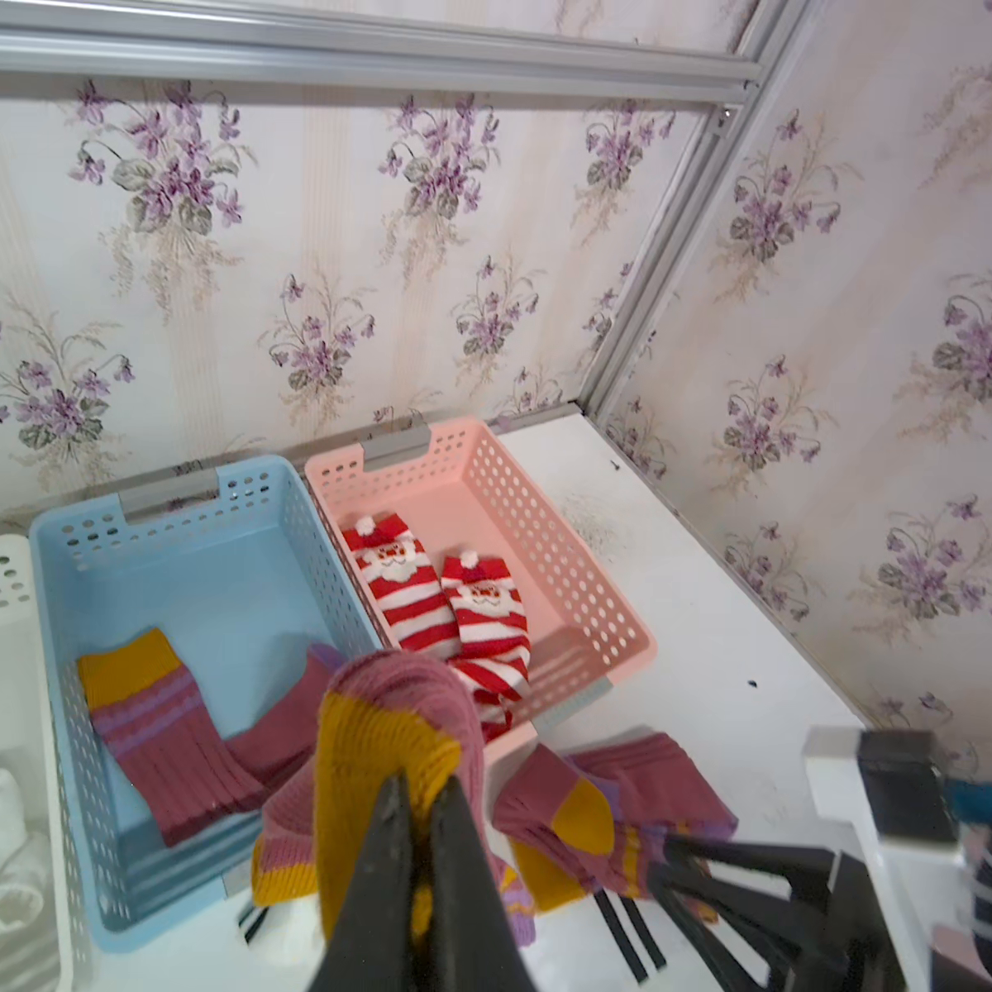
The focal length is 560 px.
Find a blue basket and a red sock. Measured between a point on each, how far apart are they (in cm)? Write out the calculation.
Blue basket: pixel (227, 569), depth ~ 53.1 cm
Red sock: pixel (480, 587), depth ~ 55.5 cm
Gap in the image plane ~ 24.4 cm
Depth gap = 55.5 - 53.1 = 2.4 cm
Total distance = sqrt(gap in the image plane**2 + depth gap**2) = sqrt(24.4**2 + 2.4**2) = 24.5 cm
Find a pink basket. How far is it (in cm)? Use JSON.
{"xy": [442, 477], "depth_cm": 64.7}
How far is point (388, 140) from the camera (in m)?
0.463
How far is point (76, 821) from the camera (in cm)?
31.8
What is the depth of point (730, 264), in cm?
64.6
